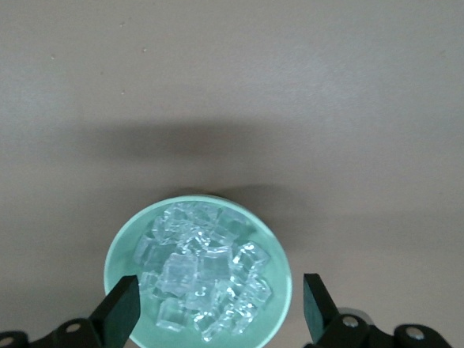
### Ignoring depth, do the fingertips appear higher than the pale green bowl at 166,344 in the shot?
yep

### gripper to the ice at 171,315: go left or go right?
left

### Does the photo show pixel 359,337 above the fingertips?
nope

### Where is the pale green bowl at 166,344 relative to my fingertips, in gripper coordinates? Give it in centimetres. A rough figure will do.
5 to the left, 9 down, 7 forward

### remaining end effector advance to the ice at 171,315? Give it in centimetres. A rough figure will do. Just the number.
8

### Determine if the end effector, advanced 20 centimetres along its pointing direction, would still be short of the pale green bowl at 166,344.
nope

